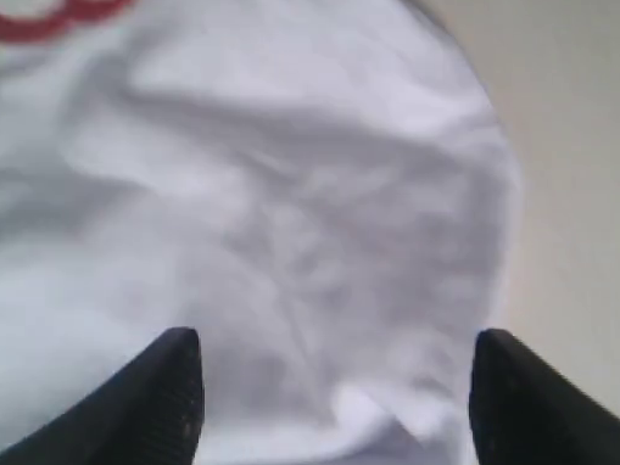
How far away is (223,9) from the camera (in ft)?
0.810

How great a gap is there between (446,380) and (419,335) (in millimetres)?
22

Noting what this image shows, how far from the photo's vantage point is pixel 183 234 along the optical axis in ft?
0.855

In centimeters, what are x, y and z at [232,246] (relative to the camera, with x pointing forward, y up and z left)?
(25.9, -0.6, 3.3)

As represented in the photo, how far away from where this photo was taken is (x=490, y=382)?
10.7cm

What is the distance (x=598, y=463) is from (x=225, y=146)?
20.6cm

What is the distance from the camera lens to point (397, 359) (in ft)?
0.841

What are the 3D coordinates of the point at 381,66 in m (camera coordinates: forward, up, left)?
(0.244, 0.068, -0.030)

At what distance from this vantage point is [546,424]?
0.085m

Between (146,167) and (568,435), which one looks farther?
(146,167)

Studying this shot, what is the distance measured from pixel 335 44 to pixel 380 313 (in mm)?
114

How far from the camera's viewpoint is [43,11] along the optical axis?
10.00 inches

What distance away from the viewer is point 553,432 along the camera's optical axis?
82 millimetres

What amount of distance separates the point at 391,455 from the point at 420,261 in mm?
85

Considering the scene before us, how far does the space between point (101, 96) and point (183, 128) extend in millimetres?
36

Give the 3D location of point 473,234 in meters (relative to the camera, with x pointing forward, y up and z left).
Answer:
(0.247, -0.001, -0.068)

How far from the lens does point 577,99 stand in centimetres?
23.7

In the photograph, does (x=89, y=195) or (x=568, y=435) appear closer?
(x=568, y=435)

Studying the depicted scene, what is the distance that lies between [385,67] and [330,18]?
0.098 feet

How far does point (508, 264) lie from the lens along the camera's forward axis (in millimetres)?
247

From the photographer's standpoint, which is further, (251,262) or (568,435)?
(251,262)
